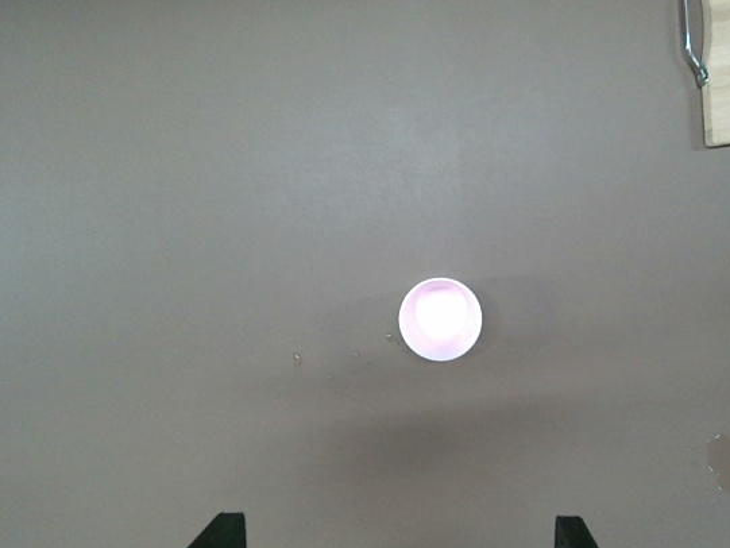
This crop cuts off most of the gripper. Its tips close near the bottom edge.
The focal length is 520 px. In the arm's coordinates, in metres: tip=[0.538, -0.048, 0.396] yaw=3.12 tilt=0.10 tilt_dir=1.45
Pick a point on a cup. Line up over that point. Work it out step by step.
Cup: pixel (440, 319)
Where the gripper would land: (429, 318)
Offset right in the image ~ 0.011 m
Offset up in the image ~ -0.001 m
Image right, in the arm's axes = (cos(yaw), sin(yaw)) = (cos(3.12), sin(3.12)) = (-1.000, 0.022)
Image up, in the arm's axes = (-sin(yaw), cos(yaw)) = (-0.022, -1.000)
Move = offset right * image right + offset up * image up = 0.011 * (-1.000, 0.022) + (-0.001) * (-0.022, -1.000) = (-0.011, 0.001) m
Goal = tip + move = (0.538, -0.048) + (-0.011, 0.001) = (0.527, -0.047) m
Length of the move = sqrt((-0.011)**2 + 0.001**2) = 0.011 m
Lined up before moving (within 0.02 m)? 0.011 < 0.02, so yes
